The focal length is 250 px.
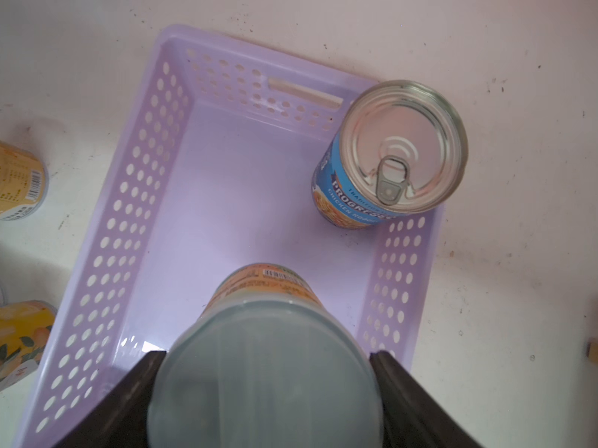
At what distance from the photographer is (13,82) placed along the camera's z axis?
0.25 meters

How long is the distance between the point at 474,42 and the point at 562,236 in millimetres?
233

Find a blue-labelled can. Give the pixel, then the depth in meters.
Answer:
(392, 155), 0.179 meters

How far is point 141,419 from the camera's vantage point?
0.207ft

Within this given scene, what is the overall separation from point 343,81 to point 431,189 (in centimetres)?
11.2

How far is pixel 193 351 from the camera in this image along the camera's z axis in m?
0.08

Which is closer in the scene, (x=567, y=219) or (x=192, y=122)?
(x=192, y=122)

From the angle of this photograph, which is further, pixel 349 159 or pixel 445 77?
pixel 445 77

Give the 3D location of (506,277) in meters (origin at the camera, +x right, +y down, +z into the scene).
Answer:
(0.223, 0.054, 0.300)

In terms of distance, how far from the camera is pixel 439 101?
0.18 m

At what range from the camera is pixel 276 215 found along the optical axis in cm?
27.4

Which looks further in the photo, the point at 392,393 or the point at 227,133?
the point at 227,133

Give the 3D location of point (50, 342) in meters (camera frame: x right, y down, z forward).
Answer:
(-0.178, 0.079, 0.161)

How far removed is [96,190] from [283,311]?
280 millimetres

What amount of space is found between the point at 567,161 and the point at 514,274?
14.2cm

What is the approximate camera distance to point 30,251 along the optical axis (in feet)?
0.78

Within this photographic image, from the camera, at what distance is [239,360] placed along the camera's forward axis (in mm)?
81

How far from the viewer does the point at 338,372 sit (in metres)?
0.09

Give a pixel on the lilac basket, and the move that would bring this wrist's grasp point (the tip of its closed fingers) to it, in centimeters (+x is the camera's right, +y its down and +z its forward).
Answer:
(236, 185), offset (-6.1, -9.0, 17.7)
